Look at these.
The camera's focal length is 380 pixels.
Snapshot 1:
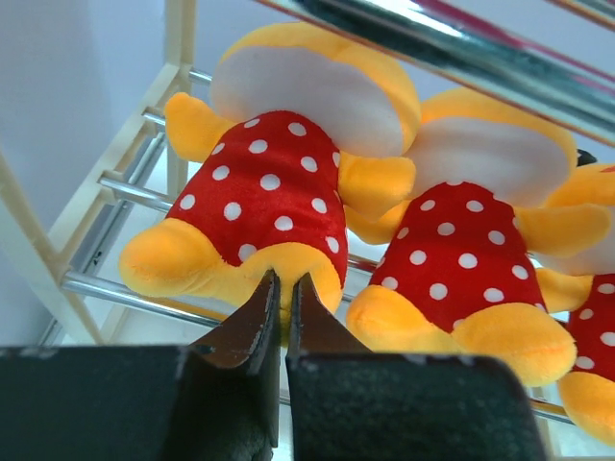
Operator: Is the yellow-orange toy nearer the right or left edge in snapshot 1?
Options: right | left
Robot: right
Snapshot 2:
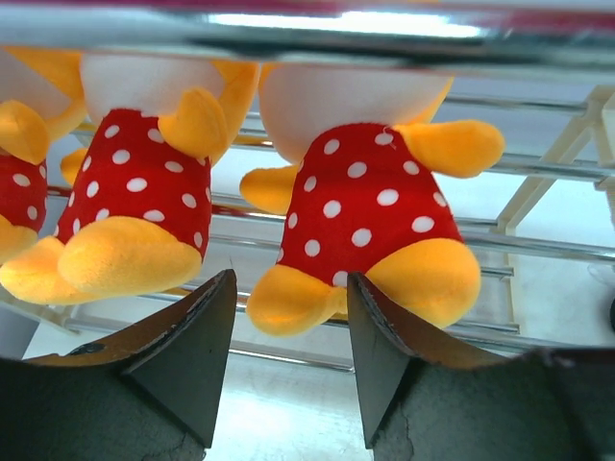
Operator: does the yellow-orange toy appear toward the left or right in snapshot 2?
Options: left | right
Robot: left
